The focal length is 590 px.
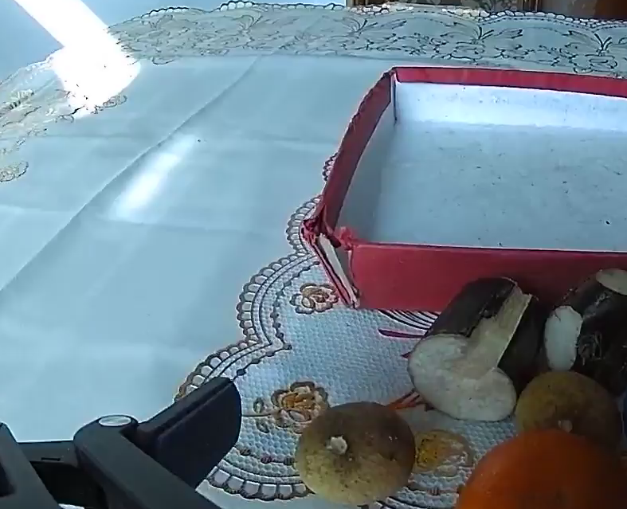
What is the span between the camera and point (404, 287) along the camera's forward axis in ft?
0.653

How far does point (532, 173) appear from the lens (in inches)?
11.60

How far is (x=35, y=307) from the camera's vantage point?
233 millimetres

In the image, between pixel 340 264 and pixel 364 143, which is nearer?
pixel 340 264

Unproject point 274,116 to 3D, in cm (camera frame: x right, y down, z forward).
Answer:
(-2.7, -8.8, 37.9)

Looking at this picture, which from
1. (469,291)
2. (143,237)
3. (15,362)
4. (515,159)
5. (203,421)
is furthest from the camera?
(515,159)

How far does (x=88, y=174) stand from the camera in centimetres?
33.4

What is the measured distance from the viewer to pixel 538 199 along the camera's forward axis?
27.2cm

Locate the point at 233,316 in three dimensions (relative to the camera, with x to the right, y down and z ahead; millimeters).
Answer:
(-30, 23, 220)

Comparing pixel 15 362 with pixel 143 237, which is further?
pixel 143 237

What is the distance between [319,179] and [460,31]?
0.339 m

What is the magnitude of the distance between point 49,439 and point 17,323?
0.069 m

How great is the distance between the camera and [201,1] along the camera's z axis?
84.3 centimetres

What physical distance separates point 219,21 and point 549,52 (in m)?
0.372

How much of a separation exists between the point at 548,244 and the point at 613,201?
0.057 m

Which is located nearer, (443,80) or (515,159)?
(515,159)

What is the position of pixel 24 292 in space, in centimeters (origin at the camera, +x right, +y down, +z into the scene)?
(-13.0, 1.7, 24.2)

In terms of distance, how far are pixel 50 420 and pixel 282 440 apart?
81mm

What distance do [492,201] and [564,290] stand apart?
0.096 meters

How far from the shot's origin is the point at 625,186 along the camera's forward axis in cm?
27.6

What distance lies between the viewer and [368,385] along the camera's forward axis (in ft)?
0.617

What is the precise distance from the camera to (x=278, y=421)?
7.03 inches

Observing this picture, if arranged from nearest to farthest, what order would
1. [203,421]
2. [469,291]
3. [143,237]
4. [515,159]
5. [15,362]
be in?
1. [203,421]
2. [469,291]
3. [15,362]
4. [143,237]
5. [515,159]
